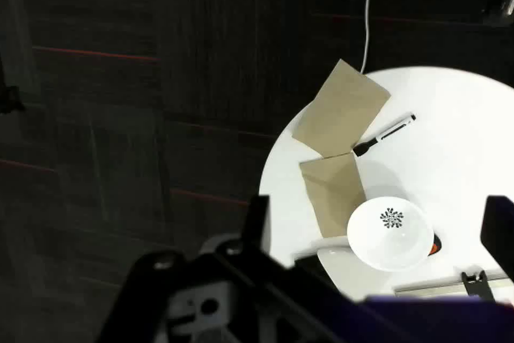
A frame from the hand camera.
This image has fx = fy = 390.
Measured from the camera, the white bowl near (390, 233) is 72.7 cm away.
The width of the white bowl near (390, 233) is 14.0 cm.
